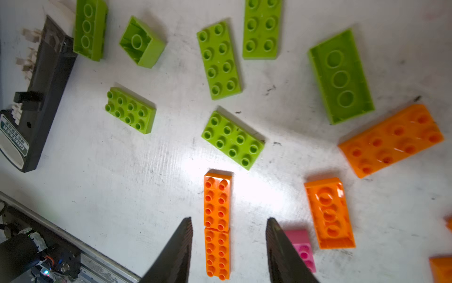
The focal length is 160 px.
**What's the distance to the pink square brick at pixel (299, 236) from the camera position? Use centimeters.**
16.8 cm from the camera.

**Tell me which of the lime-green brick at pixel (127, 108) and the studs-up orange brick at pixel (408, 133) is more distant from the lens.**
My answer is the lime-green brick.

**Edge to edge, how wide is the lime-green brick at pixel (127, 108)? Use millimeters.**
Close to 31 mm.

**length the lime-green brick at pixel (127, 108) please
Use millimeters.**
64 mm, roughly.

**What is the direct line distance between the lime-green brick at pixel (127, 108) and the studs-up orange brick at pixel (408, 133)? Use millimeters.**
Close to 274 mm.

